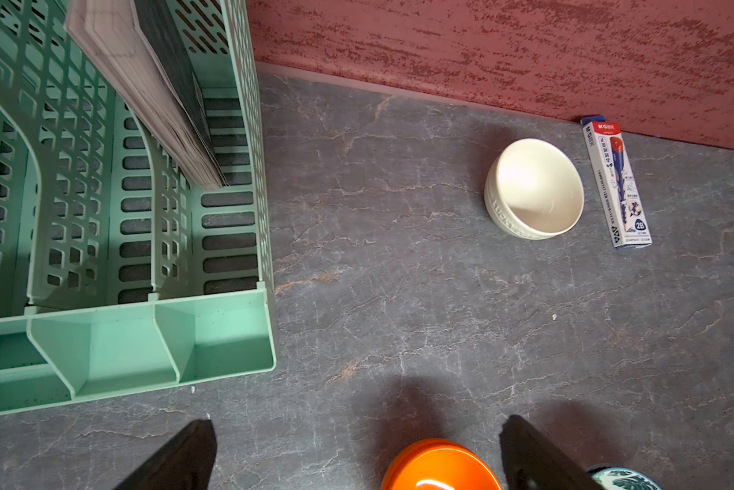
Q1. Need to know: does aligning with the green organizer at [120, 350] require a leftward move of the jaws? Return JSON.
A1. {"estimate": true}

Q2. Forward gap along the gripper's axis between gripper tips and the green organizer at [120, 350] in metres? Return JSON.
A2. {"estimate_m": 0.145}

